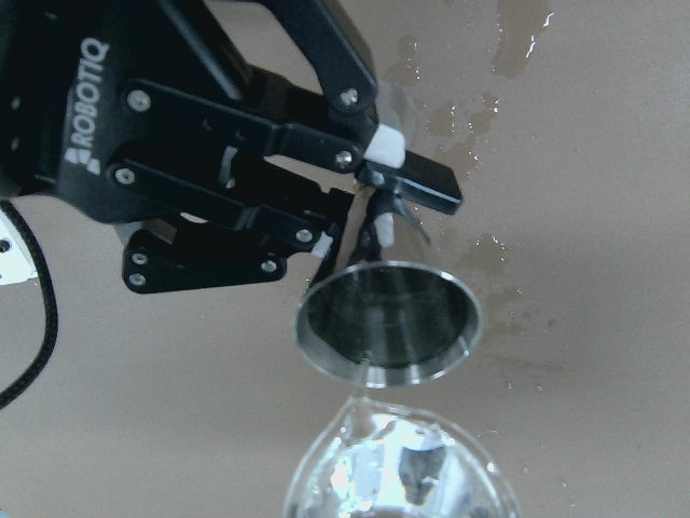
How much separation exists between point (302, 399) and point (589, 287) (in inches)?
11.70

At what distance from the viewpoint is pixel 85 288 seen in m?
0.478

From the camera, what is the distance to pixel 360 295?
14.0cm

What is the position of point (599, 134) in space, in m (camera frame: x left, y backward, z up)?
(-0.174, -0.342, 0.084)

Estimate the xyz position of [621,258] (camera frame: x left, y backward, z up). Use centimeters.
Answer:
(-21.5, -38.9, -0.1)

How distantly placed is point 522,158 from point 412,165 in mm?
226

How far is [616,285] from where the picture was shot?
403 millimetres

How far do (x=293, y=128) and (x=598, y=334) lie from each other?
386mm

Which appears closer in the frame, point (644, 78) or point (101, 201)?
point (101, 201)

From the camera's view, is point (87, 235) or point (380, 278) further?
point (87, 235)

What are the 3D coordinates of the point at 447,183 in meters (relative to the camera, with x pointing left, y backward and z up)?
(-0.033, -0.164, 0.024)

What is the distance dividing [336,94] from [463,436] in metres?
0.468

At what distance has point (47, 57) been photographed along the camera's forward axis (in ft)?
0.407

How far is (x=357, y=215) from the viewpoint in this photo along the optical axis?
0.500 ft

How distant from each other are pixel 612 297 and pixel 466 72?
8.77 inches

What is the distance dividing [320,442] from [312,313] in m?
0.453

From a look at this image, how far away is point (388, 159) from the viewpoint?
0.503 feet

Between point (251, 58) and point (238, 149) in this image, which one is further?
point (251, 58)

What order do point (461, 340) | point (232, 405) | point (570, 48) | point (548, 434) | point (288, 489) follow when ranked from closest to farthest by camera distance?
point (461, 340)
point (570, 48)
point (548, 434)
point (232, 405)
point (288, 489)

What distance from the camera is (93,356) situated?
1.732ft

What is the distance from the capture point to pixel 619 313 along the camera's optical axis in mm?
417

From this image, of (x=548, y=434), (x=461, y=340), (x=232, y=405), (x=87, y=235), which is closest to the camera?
(x=461, y=340)

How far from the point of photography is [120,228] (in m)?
0.170
